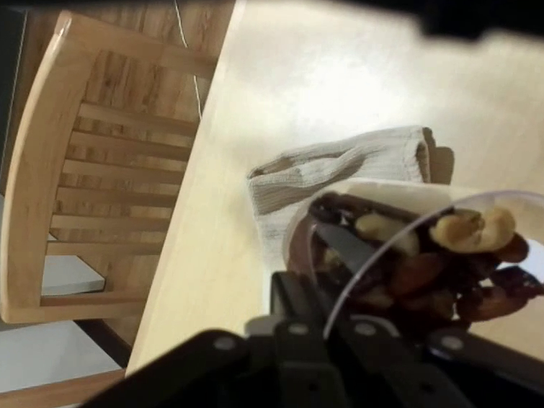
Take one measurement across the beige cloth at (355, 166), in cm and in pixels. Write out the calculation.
True size ≈ 18.8 cm
Edges: (257, 225), (421, 127)
Apparent size = √((421 − 257)² + (225 − 127)²) = 191 px
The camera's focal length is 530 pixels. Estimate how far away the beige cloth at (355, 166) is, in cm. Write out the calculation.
Depth = focal length × true size / apparent size = 530 × 18.8 / 191 = 52.2 cm
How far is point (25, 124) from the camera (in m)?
0.73
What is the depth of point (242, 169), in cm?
62.0
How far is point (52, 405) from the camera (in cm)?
93.4
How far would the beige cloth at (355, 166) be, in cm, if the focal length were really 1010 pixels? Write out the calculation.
Depth = focal length × true size / apparent size = 1010 × 18.8 / 191 = 99.4 cm
